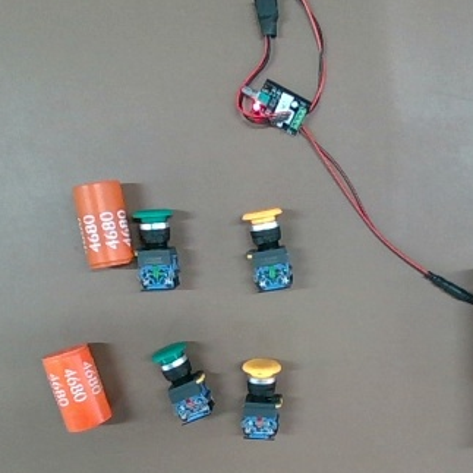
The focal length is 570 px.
### Need to know how long the orange cylinder near (73, 377) is before moving on. In centimetres, please.
Approximately 8.2 centimeters.

### Check whether the orange cylinder near (73, 377) measures more than 2.2 centimeters from side to side.
Yes.

### Give me the depth of the orange cylinder near (73, 377). In centimetres, please.
Approximately 56.3 centimeters.

